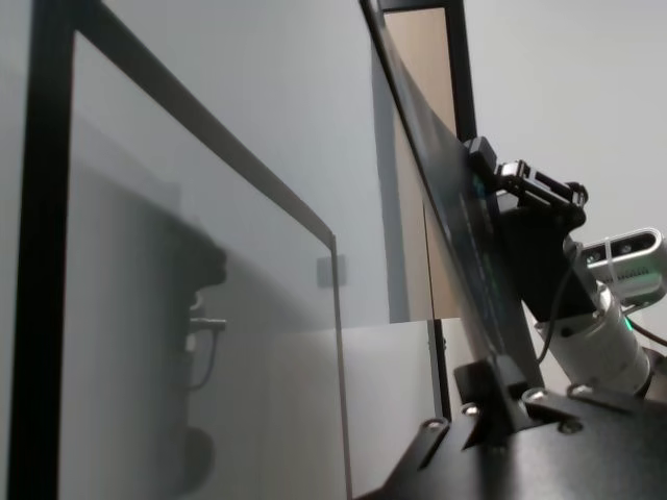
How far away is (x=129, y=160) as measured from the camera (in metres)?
0.196

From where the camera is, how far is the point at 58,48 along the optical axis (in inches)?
6.53

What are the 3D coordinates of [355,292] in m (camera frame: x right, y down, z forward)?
(0.013, 0.027, 0.552)

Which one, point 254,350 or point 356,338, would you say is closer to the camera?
point 254,350

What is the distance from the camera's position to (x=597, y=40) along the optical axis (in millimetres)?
1803

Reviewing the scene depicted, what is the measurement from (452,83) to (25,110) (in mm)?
1965

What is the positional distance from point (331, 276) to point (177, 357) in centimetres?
25.4

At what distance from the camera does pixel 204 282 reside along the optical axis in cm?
24.1

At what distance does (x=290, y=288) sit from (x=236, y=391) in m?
0.101

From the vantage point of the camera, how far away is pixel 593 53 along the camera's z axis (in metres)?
1.798

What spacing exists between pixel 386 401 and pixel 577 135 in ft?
4.453

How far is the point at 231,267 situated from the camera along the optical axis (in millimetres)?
270

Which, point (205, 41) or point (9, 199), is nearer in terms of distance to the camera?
point (9, 199)

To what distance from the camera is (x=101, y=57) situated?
18.7 cm

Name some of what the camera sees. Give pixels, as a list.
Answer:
- thin sheet (459, 207)

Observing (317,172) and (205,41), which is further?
(317,172)

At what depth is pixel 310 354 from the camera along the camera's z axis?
380 mm

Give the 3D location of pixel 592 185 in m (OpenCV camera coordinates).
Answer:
(0.682, -0.207, 1.715)
